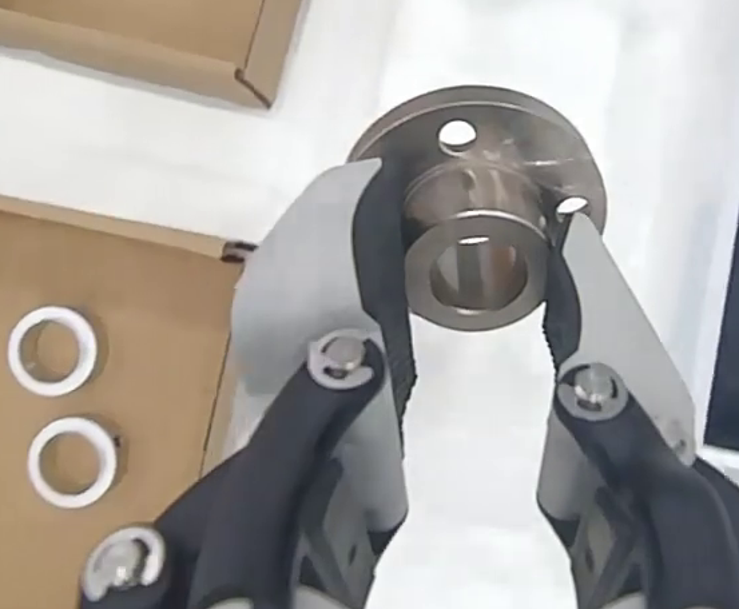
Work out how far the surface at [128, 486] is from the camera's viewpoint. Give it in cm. About 39.6 cm.
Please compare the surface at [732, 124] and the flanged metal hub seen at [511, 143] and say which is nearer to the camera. I'd say the flanged metal hub seen at [511, 143].
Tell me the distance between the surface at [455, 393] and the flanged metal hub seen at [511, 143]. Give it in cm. Estimated: 27.1 cm.
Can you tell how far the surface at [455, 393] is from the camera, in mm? I'd say 375 mm.
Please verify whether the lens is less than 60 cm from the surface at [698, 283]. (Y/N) Y
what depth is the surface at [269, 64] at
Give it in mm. Approximately 349 mm.
